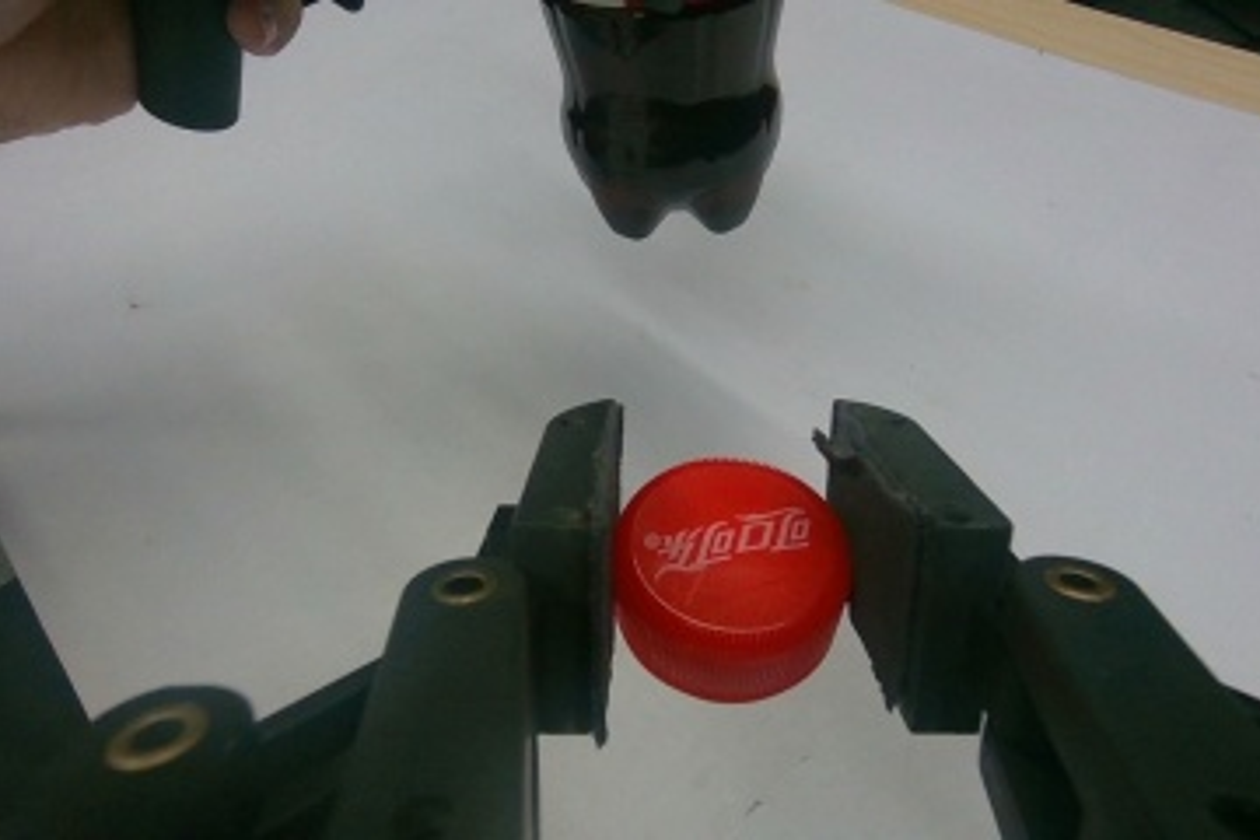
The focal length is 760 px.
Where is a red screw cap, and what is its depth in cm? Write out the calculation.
Position in the image: (729, 568)
Opposite edges: (733, 460), (733, 701)
Size in pixels = 701 - 460 = 241 px
True size: about 3.0 cm
Distance from the camera = focal length * true size / size in pixels = 760 * 3.0 / 241 = 9.5 cm
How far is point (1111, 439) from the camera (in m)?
0.25
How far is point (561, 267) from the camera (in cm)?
32.6
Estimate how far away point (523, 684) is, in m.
0.06
